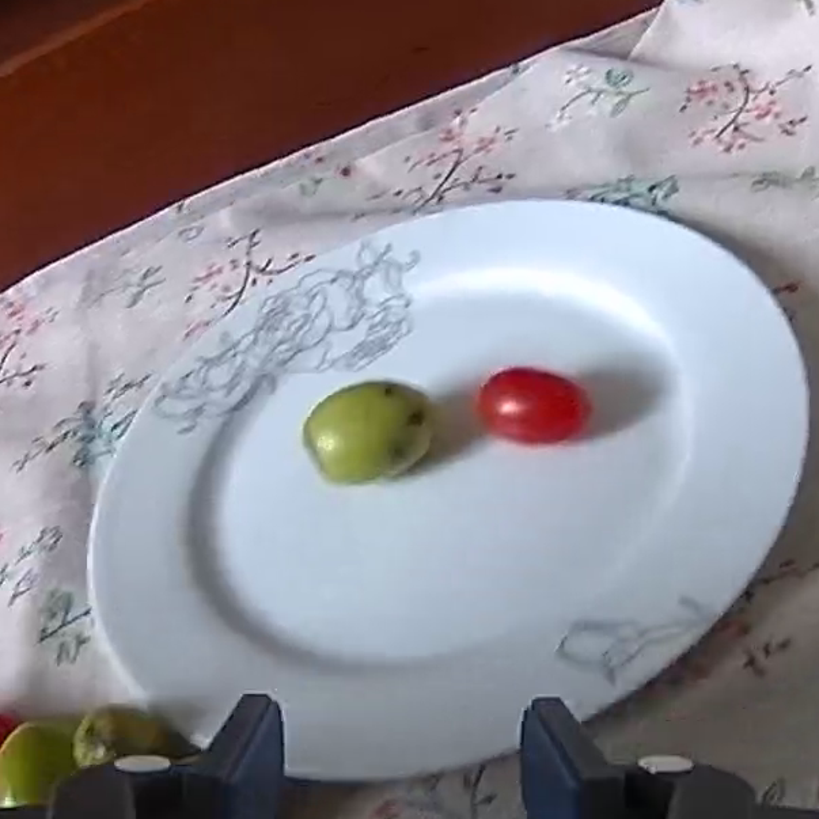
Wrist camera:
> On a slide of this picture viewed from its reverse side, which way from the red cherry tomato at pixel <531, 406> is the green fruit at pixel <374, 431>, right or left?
right
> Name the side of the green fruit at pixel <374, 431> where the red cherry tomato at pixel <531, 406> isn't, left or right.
left
